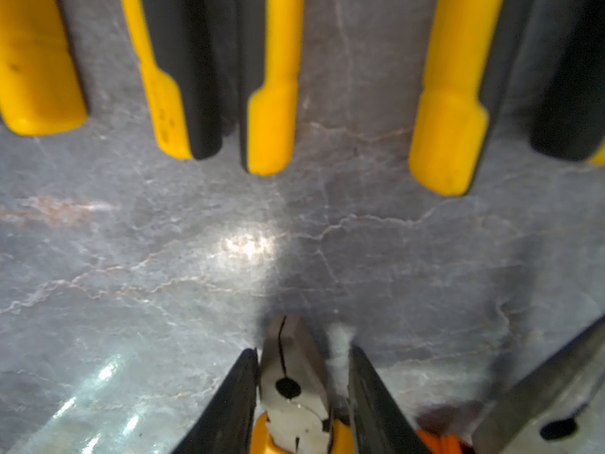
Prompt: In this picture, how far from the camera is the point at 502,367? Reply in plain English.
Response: From the look of it, the point at 502,367 is 3.5 inches from the camera.

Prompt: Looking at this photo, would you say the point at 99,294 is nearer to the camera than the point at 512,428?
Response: nope

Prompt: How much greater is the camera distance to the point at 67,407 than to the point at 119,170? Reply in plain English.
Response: The distance from the camera to the point at 67,407 exceeds that to the point at 119,170 by 2.9 inches.

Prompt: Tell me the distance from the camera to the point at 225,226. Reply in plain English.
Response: In camera coordinates, the point at 225,226 has a depth of 3.2 inches.

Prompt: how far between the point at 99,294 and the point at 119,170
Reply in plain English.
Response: Measured in 3D, the distance from the point at 99,294 to the point at 119,170 is 2.2 inches.

